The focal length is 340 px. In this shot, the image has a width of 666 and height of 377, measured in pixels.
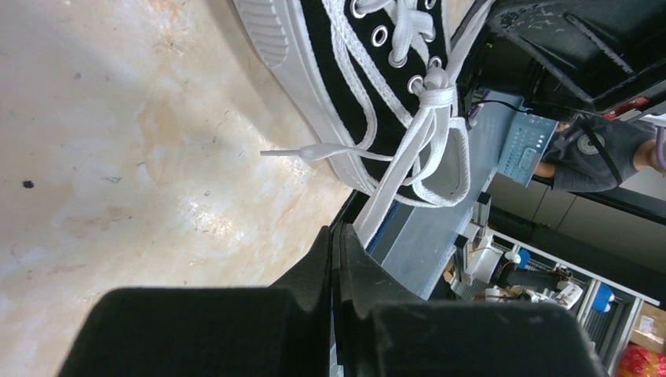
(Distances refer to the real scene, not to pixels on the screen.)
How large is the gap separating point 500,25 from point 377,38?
3.17 inches

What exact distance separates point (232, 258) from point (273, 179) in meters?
0.056

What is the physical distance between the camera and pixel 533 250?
319.3 centimetres

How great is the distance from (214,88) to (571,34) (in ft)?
0.610

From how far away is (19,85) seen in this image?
0.102 meters

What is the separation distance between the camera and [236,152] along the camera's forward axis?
18.0cm

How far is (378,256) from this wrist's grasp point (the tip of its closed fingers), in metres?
0.271

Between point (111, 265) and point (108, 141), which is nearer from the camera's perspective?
point (108, 141)

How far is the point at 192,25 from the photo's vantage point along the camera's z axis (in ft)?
0.446

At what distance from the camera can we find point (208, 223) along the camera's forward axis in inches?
7.26

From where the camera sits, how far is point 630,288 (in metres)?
2.973

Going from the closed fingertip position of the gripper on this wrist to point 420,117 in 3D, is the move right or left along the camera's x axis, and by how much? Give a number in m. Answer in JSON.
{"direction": "right", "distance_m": 0.039}

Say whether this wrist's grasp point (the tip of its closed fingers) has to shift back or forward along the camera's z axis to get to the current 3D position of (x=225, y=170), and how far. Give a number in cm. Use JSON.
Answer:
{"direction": "forward", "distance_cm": 3.0}

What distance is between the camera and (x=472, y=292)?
1085mm

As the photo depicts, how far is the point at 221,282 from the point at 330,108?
126mm

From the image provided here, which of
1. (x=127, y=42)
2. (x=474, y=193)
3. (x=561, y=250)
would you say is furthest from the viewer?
(x=561, y=250)

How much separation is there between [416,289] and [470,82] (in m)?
0.405

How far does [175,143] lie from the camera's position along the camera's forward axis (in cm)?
15.0

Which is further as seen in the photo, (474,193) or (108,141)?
(474,193)

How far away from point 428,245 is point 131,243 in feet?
1.697

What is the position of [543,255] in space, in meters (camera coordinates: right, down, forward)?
(1.923, 0.633, 3.173)

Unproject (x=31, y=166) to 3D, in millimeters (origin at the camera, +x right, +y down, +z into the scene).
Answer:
(-103, -7, 112)

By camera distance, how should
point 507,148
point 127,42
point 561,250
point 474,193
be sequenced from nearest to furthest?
point 127,42
point 474,193
point 507,148
point 561,250

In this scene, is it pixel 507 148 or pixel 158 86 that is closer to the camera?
pixel 158 86

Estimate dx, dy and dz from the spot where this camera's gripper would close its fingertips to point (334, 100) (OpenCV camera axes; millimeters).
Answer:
(-2, -64, 23)

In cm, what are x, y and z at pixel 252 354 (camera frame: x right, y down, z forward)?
(-0.8, 1.5, 3.0)

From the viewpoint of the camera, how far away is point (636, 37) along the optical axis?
173 mm
